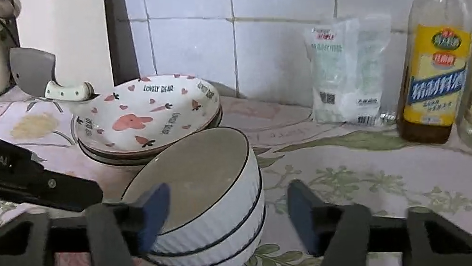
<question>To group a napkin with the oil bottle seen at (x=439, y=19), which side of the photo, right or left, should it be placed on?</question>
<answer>Right</answer>
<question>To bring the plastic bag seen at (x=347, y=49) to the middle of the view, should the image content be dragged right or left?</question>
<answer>Left</answer>
